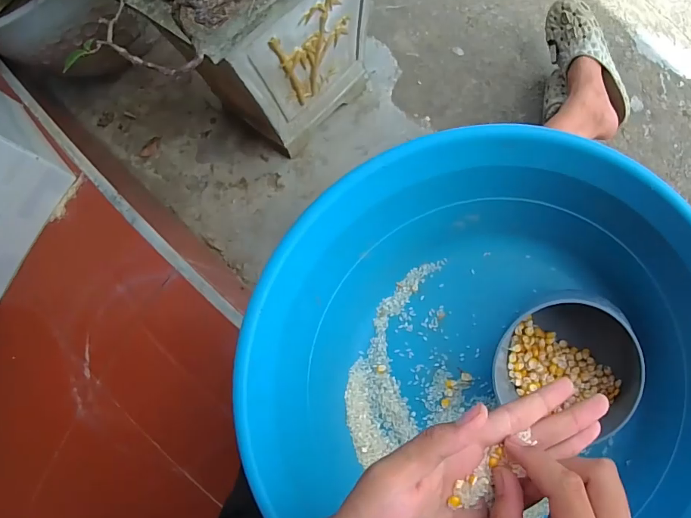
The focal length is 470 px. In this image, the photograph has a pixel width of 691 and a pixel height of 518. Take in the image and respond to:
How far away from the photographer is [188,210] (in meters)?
0.90

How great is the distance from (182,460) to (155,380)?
0.11 metres

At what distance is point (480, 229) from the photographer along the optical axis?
1.362ft

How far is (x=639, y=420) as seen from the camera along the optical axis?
345 millimetres

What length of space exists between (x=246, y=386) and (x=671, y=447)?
0.35 metres

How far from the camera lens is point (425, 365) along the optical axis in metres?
0.42

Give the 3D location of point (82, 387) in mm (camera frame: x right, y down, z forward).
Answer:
(-387, 167, 578)

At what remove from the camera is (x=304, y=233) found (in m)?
0.33

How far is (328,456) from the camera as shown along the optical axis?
0.38 metres

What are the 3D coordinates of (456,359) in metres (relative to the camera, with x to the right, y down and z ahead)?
(0.103, 0.092, 0.413)

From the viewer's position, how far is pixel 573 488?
0.643ft

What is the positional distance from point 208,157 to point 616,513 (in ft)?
2.99

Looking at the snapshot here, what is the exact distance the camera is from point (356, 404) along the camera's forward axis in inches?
16.65

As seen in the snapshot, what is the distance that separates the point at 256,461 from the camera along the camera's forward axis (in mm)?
311

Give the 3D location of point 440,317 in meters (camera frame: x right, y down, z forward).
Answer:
(0.089, 0.054, 0.427)
